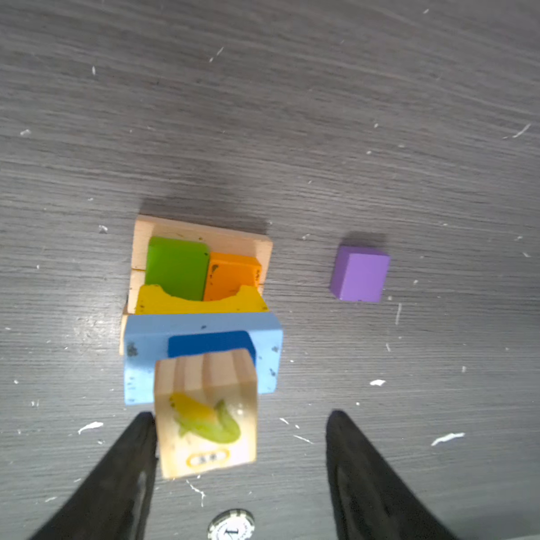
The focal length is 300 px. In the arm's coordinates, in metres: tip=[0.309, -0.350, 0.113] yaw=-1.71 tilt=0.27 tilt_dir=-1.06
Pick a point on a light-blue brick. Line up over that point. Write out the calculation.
Light-blue brick: at (198, 327)
Where the gripper would land: (234, 432)
Offset right in the picture ≈ -0.008 m
Offset up in the picture ≈ 0.019 m
Picture right, in the arm's axes = (cos(yaw), sin(yaw)) = (cos(-1.71), sin(-1.71)) = (-0.139, -0.990)
Picture up, in the arm's axes = (-sin(yaw), cos(yaw)) = (0.990, -0.139)
Move = offset right · picture right + offset up · picture up = -0.008 · (-0.139, -0.990) + 0.019 · (0.990, -0.139) = (0.020, 0.005) m
New position = tip + move = (0.309, -0.350) + (0.020, 0.005) = (0.329, -0.345) m
Length of the move = √(0.020² + 0.005²) = 0.021 m
Lined up already (within 0.02 m)? 0.021 ≥ 0.02, so no
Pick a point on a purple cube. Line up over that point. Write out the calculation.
Purple cube: at (359, 275)
Where the gripper would land: (234, 432)
Offset right in the picture ≈ 0.098 m
Offset up in the picture ≈ 0.012 m
Picture right, in the arm's axes = (cos(yaw), sin(yaw)) = (cos(-1.71), sin(-1.71)) = (-0.139, -0.990)
Picture up, in the arm's axes = (-sin(yaw), cos(yaw)) = (0.990, -0.139)
Move = offset right · picture right + offset up · picture up = 0.098 · (-0.139, -0.990) + 0.012 · (0.990, -0.139) = (-0.002, -0.099) m
New position = tip + move = (0.309, -0.350) + (-0.002, -0.099) = (0.307, -0.449) m
Length of the move = √((-0.002)² + (-0.099)²) = 0.099 m
Lined up already (within 0.02 m)? 0.099 ≥ 0.02, so no
